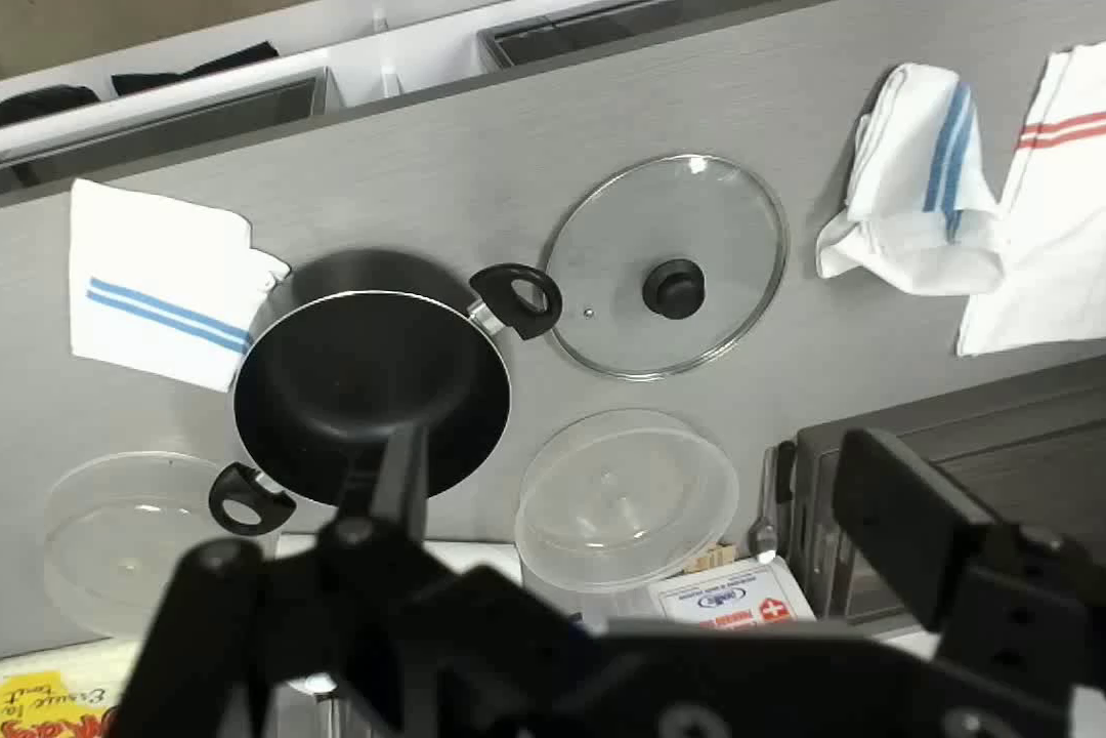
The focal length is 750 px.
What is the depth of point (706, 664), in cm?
9.2
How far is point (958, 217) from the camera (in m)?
0.699
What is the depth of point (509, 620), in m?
0.091
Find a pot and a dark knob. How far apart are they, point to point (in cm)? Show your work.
Pot: at (375, 360), depth ≈ 75.8 cm
Dark knob: at (675, 280), depth ≈ 72.0 cm
Gap in the image plane ≈ 30.3 cm
Depth gap = 75.8 - 72.0 = 3.8 cm
Distance = √(gap in the image plane² + depth gap²) = √(30.3² + 3.8²) = 30.5 cm
